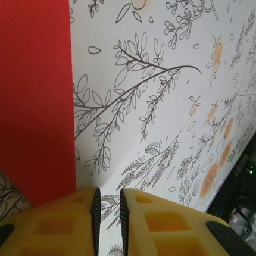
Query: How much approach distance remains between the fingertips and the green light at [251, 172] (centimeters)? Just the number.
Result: 18.3
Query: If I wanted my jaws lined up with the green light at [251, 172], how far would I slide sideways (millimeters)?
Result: right by 200
